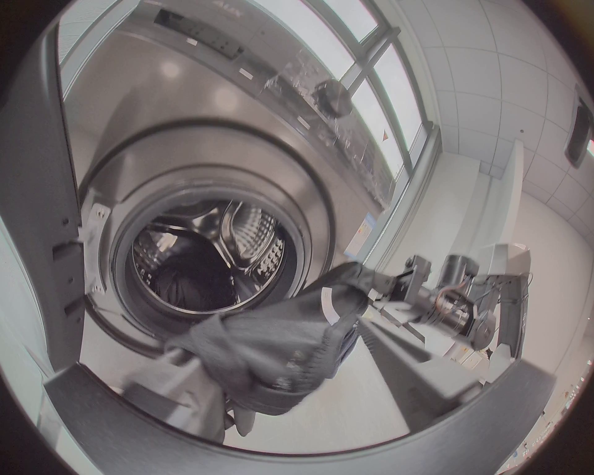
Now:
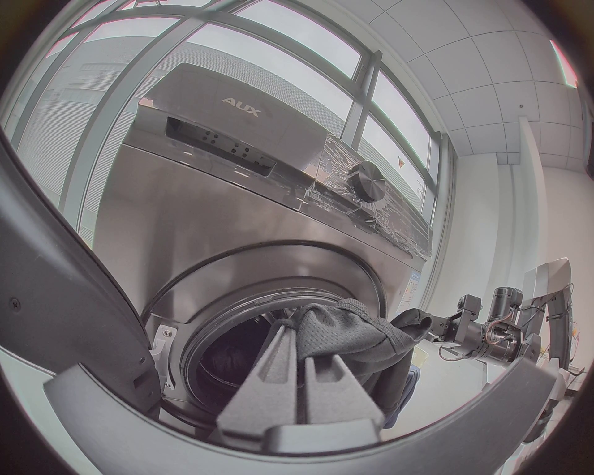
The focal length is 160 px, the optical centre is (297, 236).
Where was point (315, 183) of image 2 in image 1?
[278, 76]
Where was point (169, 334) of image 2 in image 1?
[102, 215]
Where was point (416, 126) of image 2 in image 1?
[410, 108]
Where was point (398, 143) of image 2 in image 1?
[387, 116]
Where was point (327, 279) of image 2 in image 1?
[276, 182]
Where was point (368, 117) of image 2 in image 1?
[365, 81]
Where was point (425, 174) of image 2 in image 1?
[406, 155]
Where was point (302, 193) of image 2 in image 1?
[263, 82]
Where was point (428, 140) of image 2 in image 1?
[419, 126]
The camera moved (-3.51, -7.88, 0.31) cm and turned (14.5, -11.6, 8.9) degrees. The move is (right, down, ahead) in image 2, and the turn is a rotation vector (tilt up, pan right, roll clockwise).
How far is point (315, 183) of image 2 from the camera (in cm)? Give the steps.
Match in image 1: (278, 76)
Lens distortion: too large to triangulate
Depth by eye ≈ 17.7 cm
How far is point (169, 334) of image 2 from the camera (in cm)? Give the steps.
Match in image 1: (102, 215)
Lens distortion: too large to triangulate
Depth by eye ≈ 14.5 cm
